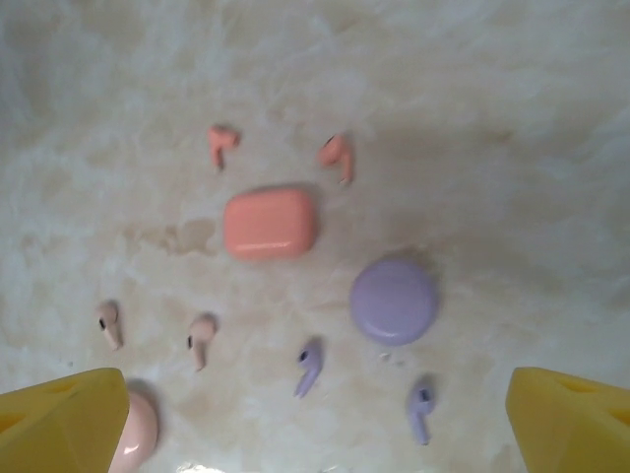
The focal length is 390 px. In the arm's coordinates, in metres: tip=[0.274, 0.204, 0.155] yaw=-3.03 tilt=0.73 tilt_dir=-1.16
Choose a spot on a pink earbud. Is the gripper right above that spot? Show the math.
Pink earbud: pixel (336, 152)
Going straight down, the gripper lands at: (378, 356)
Offset right in the image: about -0.020 m
Offset up in the image: about 0.128 m
Image right, in the arm's axes = (cos(yaw), sin(yaw)) = (cos(-3.03), sin(-3.03)) = (-0.994, -0.111)
Image up, in the arm's axes = (-sin(yaw), cos(yaw)) = (0.111, -0.994)
Move = offset right * image right + offset up * image up = -0.020 * (-0.994, -0.111) + 0.128 * (0.111, -0.994) = (0.034, -0.125) m
Target = tip + move = (0.274, 0.204) + (0.034, -0.125) = (0.308, 0.079) m
Distance to move = sqrt(0.034^2 + (-0.125)^2) = 0.130 m
Lined up (within 0.02 m)? 0.130 >= 0.02, so no
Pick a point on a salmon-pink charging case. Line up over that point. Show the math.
Salmon-pink charging case: pixel (268, 224)
Going straight down, the gripper lands at: (378, 356)
Offset right in the image: about -0.062 m
Offset up in the image: about 0.080 m
Image right, in the arm's axes = (cos(yaw), sin(yaw)) = (cos(-3.03), sin(-3.03)) = (-0.994, -0.111)
Image up, in the arm's axes = (-sin(yaw), cos(yaw)) = (0.111, -0.994)
Move = offset right * image right + offset up * image up = -0.062 * (-0.994, -0.111) + 0.080 * (0.111, -0.994) = (0.071, -0.073) m
Target = tip + move = (0.274, 0.204) + (0.071, -0.073) = (0.345, 0.131) m
Distance to move = sqrt(0.071^2 + (-0.073)^2) = 0.102 m
Lined up already (within 0.02 m)? 0.102 >= 0.02, so no
